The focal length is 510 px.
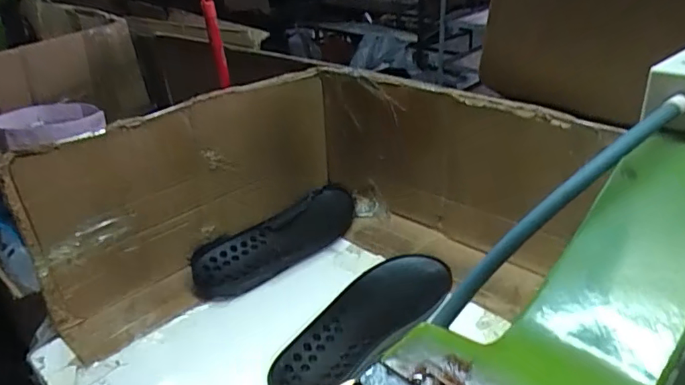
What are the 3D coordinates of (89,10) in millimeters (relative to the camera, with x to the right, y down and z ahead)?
(-709, -510, 1442)

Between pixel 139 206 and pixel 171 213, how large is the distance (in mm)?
49

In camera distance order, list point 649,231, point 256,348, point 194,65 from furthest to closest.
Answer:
point 194,65, point 256,348, point 649,231

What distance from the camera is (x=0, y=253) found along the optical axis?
0.982 m

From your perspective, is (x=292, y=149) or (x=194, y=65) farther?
(x=194, y=65)

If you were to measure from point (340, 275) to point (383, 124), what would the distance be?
244mm

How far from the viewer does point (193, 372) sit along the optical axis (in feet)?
2.050

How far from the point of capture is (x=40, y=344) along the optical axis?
647 millimetres

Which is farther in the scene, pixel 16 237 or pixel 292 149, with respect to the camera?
pixel 16 237

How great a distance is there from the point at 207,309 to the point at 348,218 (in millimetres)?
276

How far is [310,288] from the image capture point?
2.328 ft

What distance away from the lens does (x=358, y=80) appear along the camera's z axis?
799 millimetres

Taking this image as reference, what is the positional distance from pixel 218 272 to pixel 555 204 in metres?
0.586

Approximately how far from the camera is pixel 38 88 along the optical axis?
1.071 meters

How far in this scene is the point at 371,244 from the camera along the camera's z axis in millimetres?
820

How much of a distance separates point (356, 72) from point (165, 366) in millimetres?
500

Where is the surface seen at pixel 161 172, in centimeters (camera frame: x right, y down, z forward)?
(-26.2, -2.8, 74.2)

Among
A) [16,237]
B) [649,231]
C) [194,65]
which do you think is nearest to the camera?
[649,231]

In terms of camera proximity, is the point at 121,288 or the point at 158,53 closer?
the point at 121,288

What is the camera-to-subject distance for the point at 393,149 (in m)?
0.814

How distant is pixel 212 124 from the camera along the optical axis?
75.5 cm

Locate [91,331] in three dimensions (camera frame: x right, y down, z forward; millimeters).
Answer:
(-328, 181, 671)

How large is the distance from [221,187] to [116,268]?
18.9 centimetres
